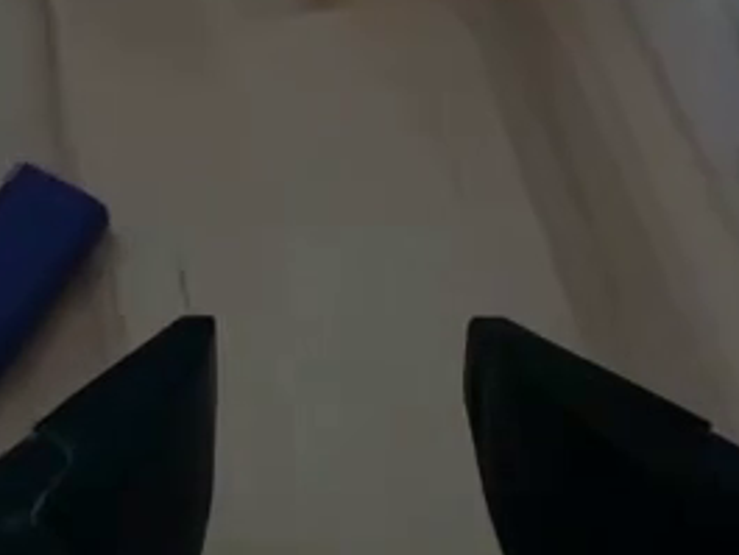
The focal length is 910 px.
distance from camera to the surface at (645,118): 26 cm
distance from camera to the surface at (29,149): 22 cm
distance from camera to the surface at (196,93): 23 cm
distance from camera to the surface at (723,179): 25 cm
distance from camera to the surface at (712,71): 27 cm
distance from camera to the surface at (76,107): 23 cm
